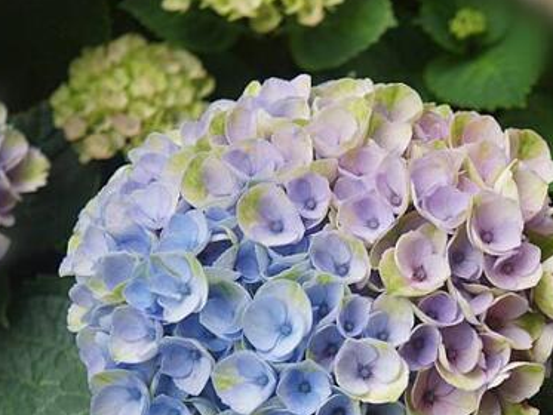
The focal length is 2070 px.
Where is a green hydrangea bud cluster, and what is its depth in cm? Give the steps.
Position in the image: (128, 95)
Edges: (55, 122), (202, 65)
Apparent size = sqrt((202 - 55)^2 + (122 - 65)^2) = 158 px
Actual size ≈ 6.0 cm
Depth = focal length * actual size / apparent size = 2070 * 6.0 / 158 = 78.6 cm
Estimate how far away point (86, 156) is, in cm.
79.1
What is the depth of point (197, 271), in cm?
60.6
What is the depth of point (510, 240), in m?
0.61
